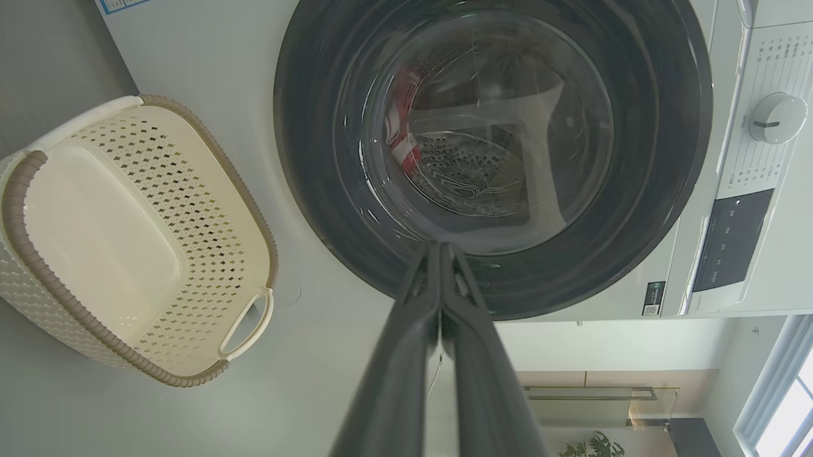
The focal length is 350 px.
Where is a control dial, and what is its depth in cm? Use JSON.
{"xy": [781, 111], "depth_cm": 32.1}
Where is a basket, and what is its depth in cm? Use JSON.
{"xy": [133, 253], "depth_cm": 43.3}
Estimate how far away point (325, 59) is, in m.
0.34
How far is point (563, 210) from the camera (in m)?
0.42
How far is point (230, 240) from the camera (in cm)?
45.1
